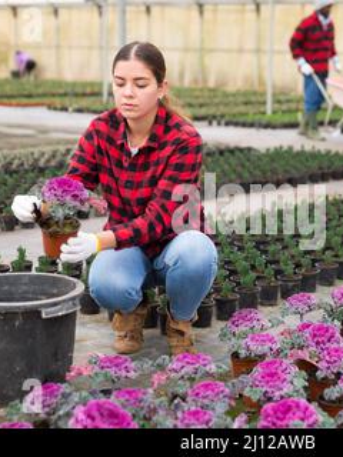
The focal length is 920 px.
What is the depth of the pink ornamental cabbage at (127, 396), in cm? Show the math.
Endpoints: (111, 395), (147, 396)
True size ≈ 11.1 cm
Size in the image = √((147 - 111)² + (396 - 395)²) = 36 px
Depth = focal length · true size / size in the image = 920 · 11.1 / 36 = 283.7 cm
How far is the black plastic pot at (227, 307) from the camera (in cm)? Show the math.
Endpoints: (226, 295), (226, 320)
True size ≈ 13.2 cm
Size in the image = 320 - 295 = 25 px
Depth = focal length · true size / size in the image = 920 · 13.2 / 25 = 485.8 cm
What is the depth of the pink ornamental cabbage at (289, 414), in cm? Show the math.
Endpoints: (258, 416), (320, 415)
True size ≈ 18.5 cm
Size in the image = √((320 - 258)² + (416 - 415)²) = 62 px
Depth = focal length · true size / size in the image = 920 · 18.5 / 62 = 274.5 cm
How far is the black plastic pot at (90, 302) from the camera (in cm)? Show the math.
Endpoints: (86, 288), (86, 315)
True size ≈ 13.9 cm
Size in the image = 315 - 288 = 27 px
Depth = focal length · true size / size in the image = 920 · 13.9 / 27 = 473.6 cm
